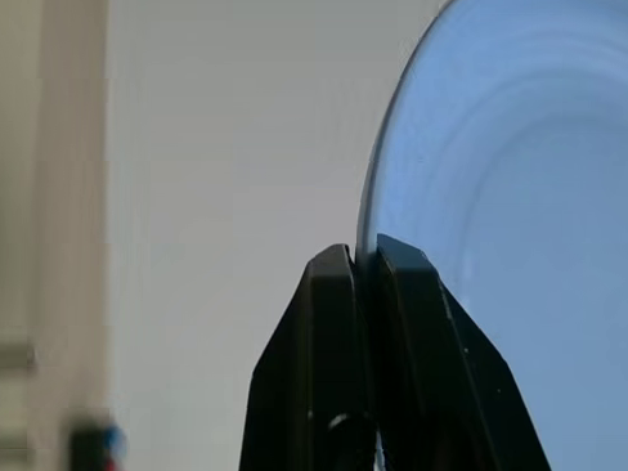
Along the camera's viewing axis, the spot at pixel [618, 133] is 155 mm out.
From the lens, the spot at pixel [586, 79] is about 151 mm away.
The range offset of the spot at pixel [228, 75] beyond the spot at pixel [466, 203] is 609 mm.
Of the spot at pixel [614, 212] and the spot at pixel [489, 387], the lower depth value goes to the spot at pixel [489, 387].
The segment joining the spot at pixel [228, 75] and the spot at pixel [586, 79] has a length of 647 mm.
The spot at pixel [614, 212] and the spot at pixel [466, 203] are 53 mm apart.
Taking depth into account, the spot at pixel [493, 285] and the spot at pixel [618, 133] are 73 mm apart.
The spot at pixel [493, 285] is at a depth of 123 mm.
